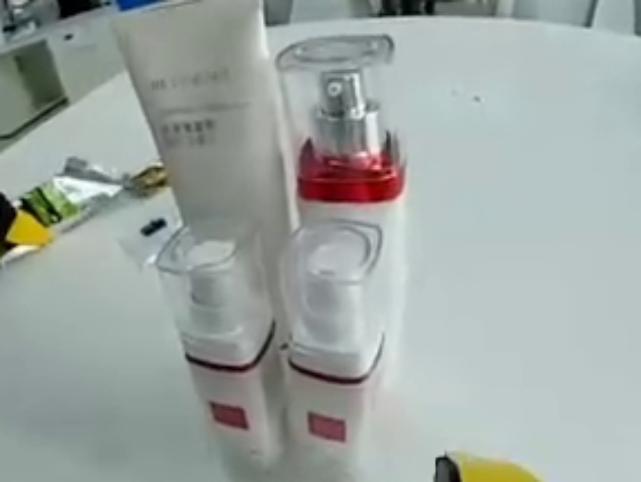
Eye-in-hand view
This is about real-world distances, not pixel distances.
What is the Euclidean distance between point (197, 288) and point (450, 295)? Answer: approx 7.7 in
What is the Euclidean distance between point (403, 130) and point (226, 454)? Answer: approx 15.1 in
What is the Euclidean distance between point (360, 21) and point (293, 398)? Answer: approx 41.9 in
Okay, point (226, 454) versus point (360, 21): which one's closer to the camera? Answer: Point (226, 454), it seems.
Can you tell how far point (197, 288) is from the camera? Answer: 5.5 in from the camera.
